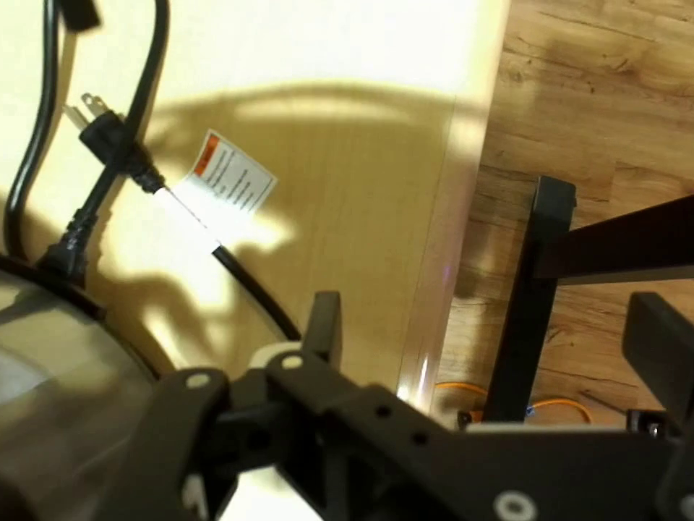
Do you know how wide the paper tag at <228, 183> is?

around 4.5 cm

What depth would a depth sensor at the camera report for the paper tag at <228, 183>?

around 32.2 cm

